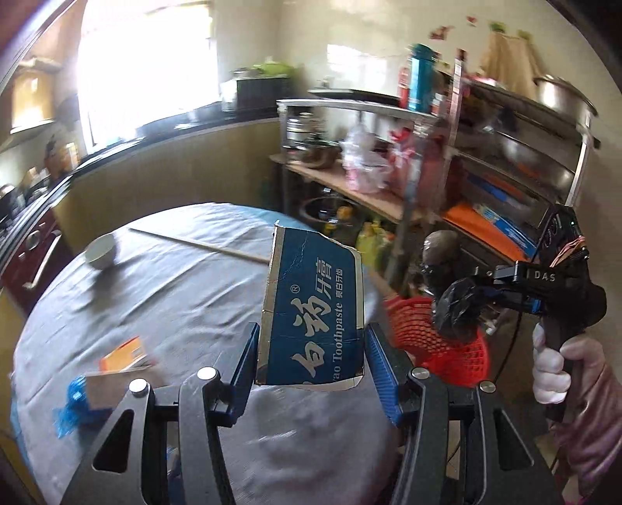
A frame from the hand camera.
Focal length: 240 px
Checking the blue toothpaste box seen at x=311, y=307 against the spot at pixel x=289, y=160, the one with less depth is the blue toothpaste box seen at x=311, y=307.
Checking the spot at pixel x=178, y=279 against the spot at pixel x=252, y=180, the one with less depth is the spot at pixel x=178, y=279.
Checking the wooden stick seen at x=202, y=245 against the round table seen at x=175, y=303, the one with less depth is the round table.
